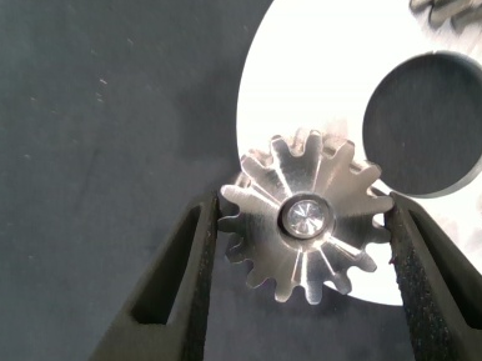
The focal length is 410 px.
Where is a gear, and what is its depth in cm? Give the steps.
Position in the image: (305, 229)
Edge pixels: (303, 290), (309, 132)
Apparent span = √((309 - 303)² + (290 - 132)²) = 158 px
Actual span ≈ 4.6 cm
Depth = focal length × actual span / apparent span = 410 × 4.6 / 158 = 11.9 cm
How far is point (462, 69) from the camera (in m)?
0.148
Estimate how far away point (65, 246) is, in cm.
15.6
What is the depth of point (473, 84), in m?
0.150
